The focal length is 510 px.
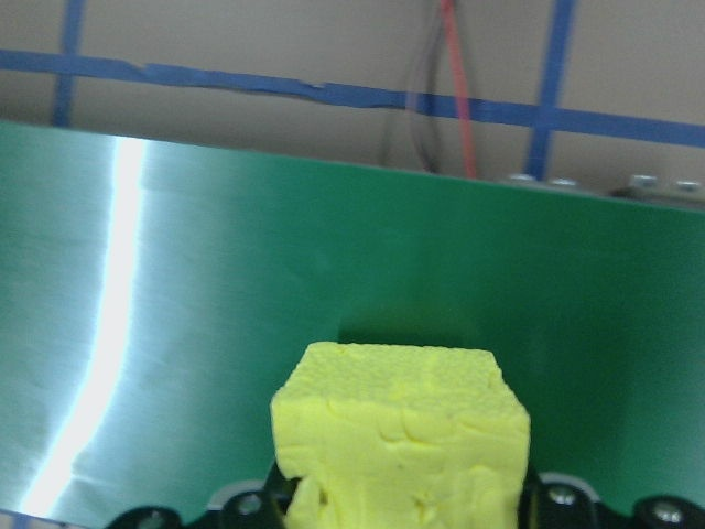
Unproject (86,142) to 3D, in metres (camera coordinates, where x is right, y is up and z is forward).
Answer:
(-0.099, 0.044, 0.186)

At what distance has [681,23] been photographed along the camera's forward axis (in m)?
0.227

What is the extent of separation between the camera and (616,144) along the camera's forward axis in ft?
0.767

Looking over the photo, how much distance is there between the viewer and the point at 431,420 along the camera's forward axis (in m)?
0.122

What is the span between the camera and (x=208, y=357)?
0.620 ft

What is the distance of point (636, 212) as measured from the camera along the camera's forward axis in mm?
168

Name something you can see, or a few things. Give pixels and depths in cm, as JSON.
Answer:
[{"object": "belt", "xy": [221, 332], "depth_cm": 18.8}]

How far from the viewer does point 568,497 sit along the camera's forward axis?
0.360ft

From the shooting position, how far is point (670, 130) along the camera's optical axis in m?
0.231

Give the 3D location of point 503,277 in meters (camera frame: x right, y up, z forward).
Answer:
(0.051, -0.005, 0.175)

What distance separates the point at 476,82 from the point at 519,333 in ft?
0.411

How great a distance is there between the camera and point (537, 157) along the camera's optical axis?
238 millimetres

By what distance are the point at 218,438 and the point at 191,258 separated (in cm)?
6.8

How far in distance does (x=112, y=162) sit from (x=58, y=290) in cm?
5.3

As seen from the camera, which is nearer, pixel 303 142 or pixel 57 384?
pixel 57 384

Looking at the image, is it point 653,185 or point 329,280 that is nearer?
point 329,280

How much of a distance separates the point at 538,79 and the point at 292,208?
5.38 inches
